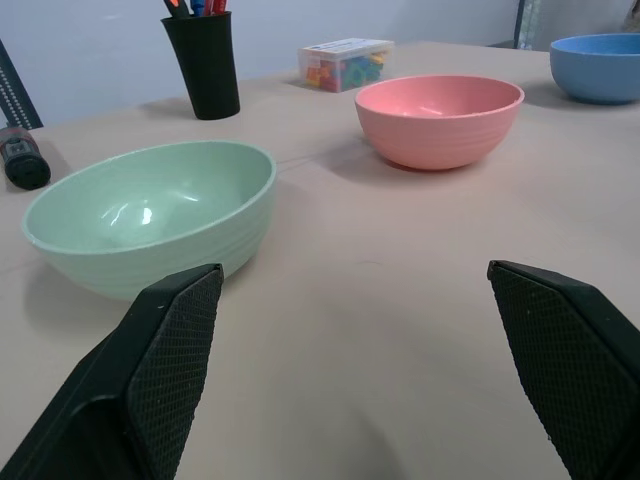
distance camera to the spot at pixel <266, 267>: 0.248 m
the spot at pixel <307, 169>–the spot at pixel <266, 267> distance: 0.150 m
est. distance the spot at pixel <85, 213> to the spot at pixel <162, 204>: 0.053 m
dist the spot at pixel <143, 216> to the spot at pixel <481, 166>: 0.274 m
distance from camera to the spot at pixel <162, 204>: 0.295 m
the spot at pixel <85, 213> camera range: 0.260 m
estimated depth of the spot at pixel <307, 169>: 0.370 m
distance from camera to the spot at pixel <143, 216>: 0.289 m
